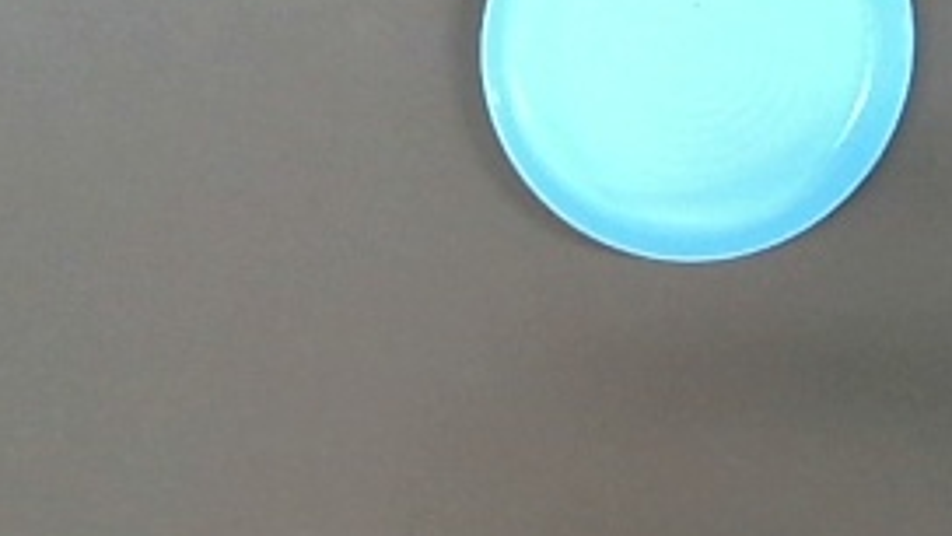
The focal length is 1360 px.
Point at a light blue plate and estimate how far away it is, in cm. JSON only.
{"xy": [701, 22], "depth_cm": 59.3}
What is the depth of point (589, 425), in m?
0.64
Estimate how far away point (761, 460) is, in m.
0.64
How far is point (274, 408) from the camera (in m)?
0.65
